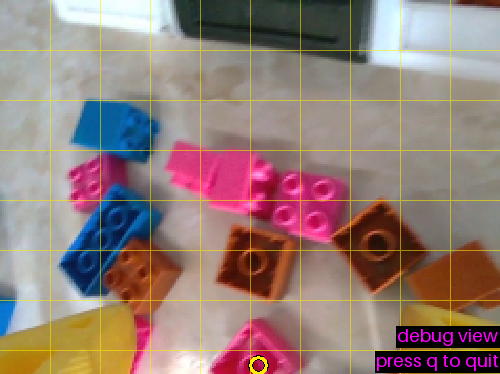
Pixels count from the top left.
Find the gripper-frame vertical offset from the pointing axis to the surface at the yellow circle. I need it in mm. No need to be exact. down 81
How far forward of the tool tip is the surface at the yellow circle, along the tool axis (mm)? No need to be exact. 51
